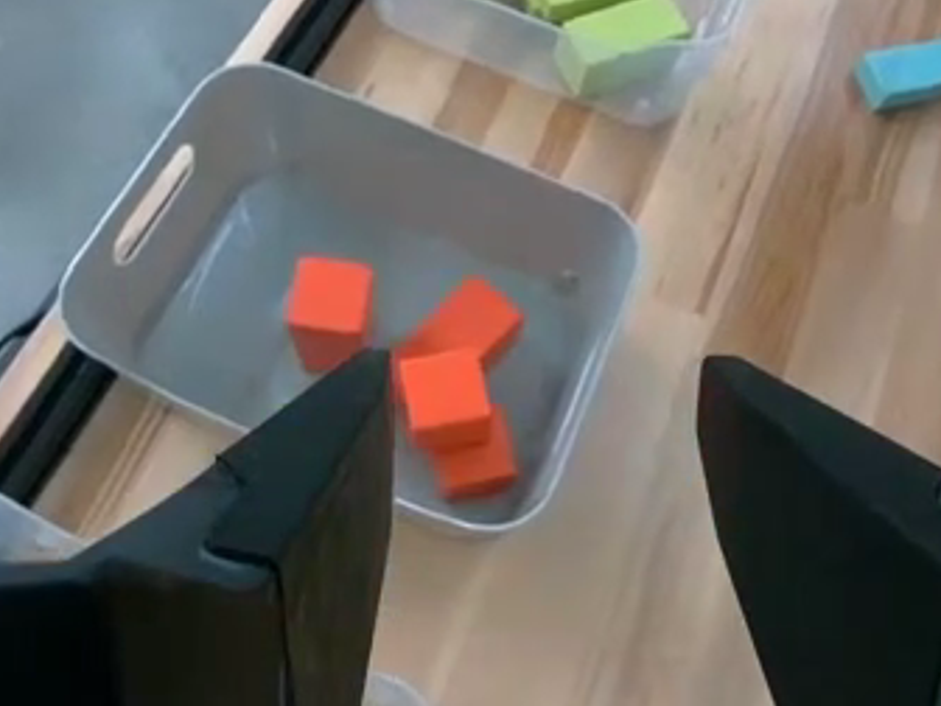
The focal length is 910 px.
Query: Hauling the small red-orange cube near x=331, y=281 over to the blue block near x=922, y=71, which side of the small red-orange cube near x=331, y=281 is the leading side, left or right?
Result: Right
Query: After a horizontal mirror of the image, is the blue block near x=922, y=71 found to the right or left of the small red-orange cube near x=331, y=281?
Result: Left
